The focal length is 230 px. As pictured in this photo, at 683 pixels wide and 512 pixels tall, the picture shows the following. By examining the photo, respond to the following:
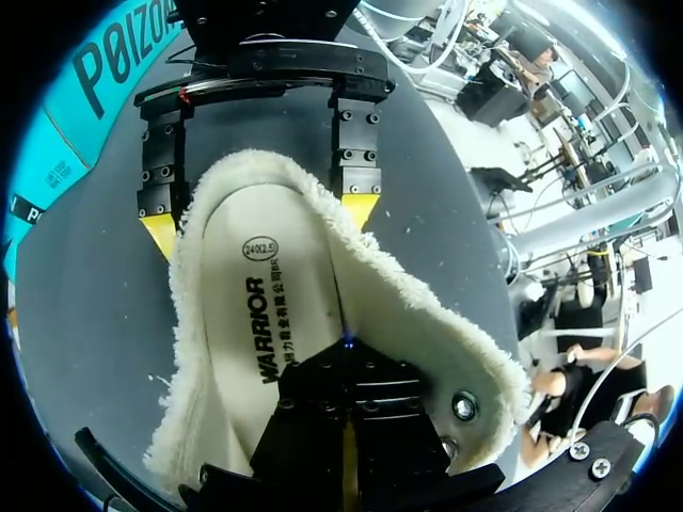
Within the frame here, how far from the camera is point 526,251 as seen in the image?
0.749 meters

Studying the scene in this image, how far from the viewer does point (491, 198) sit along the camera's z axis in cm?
82.5

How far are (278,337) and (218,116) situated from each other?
0.581 ft

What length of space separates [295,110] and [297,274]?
145mm

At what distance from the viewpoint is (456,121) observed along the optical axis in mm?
1458

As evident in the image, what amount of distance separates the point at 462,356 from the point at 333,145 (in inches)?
4.10

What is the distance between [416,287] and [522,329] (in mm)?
952

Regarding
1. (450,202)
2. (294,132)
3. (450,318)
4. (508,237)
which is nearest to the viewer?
(450,318)

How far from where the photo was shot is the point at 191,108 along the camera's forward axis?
0.073 m

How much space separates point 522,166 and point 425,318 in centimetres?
258.9

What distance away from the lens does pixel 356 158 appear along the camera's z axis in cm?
9.7

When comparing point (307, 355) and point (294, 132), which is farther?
point (294, 132)

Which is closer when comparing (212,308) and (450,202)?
(212,308)

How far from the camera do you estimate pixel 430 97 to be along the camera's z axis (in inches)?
56.25

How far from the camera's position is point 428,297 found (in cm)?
7.7

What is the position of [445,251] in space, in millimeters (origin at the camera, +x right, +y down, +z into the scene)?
(71, -10, 161)

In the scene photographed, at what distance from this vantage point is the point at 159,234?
7.4cm

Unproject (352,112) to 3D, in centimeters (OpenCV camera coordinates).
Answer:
(0.1, -7.3, 9.1)

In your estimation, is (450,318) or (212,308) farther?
(212,308)

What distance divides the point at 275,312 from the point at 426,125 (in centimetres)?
22.2

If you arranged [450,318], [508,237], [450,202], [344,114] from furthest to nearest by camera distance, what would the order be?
[508,237]
[450,202]
[344,114]
[450,318]

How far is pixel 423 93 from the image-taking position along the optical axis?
54.29 inches

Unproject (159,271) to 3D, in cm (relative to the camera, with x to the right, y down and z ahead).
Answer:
(-11.8, 0.4, 10.2)
